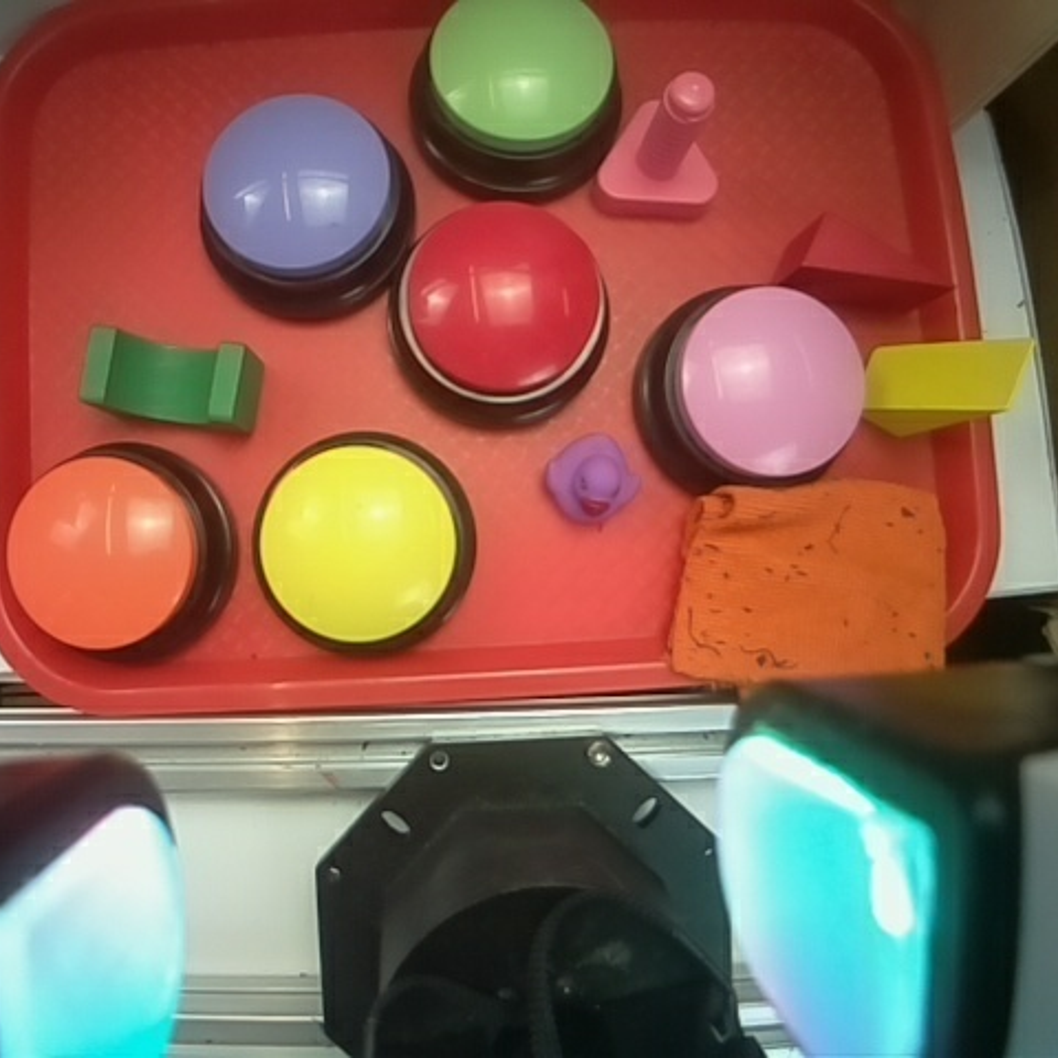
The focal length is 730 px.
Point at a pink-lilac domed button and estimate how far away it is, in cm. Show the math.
Pixel: (750, 380)
Edges: (637, 396), (863, 378)
Size in pixels = sqrt((863 - 637)^2 + (396 - 378)^2) = 227 px
Real size: about 8.1 cm
Depth = focal length * real size / size in pixels = 730 * 8.1 / 227 = 26.0 cm
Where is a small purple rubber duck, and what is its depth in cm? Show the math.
Pixel: (594, 483)
Edges: (568, 446), (614, 515)
Size in pixels = sqrt((614 - 568)^2 + (515 - 446)^2) = 83 px
Real size: about 3.1 cm
Depth = focal length * real size / size in pixels = 730 * 3.1 / 83 = 27.3 cm
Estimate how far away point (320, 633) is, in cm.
26.0
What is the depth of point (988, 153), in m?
0.306
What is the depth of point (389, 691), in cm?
27.4
